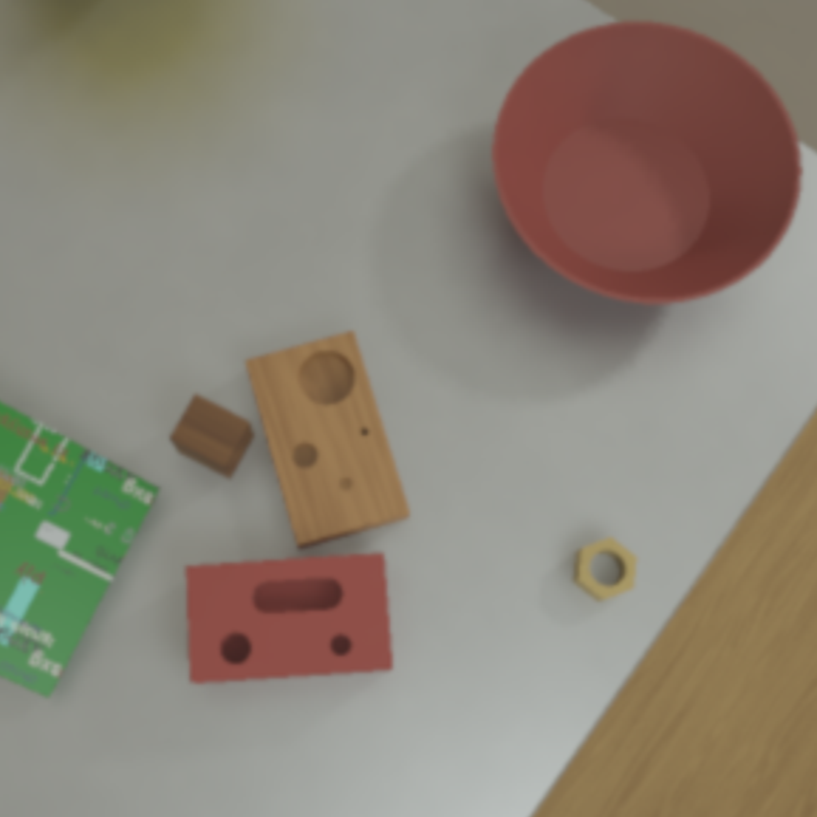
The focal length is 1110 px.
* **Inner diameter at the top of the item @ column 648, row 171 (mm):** 142 millimetres
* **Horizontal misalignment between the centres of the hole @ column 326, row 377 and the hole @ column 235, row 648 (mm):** 134 millimetres
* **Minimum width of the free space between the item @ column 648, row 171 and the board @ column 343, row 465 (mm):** 90 millimetres
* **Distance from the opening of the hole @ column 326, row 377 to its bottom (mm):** 12 millimetres
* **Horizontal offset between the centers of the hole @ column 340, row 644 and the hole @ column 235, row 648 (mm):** 46 millimetres
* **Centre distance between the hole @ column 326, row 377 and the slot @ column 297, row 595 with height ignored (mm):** 106 millimetres
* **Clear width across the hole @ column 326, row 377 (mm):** 27 millimetres
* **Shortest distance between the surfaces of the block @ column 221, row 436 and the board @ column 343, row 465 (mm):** 5 millimetres
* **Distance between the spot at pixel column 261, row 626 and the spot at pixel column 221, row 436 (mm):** 88 millimetres
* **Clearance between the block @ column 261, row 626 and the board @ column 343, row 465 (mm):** 8 millimetres
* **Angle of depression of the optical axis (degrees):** 75 deg
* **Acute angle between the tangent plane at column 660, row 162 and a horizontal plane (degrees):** 0 deg
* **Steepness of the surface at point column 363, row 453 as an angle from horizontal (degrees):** 0 deg
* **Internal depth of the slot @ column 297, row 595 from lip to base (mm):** 13 millimetres
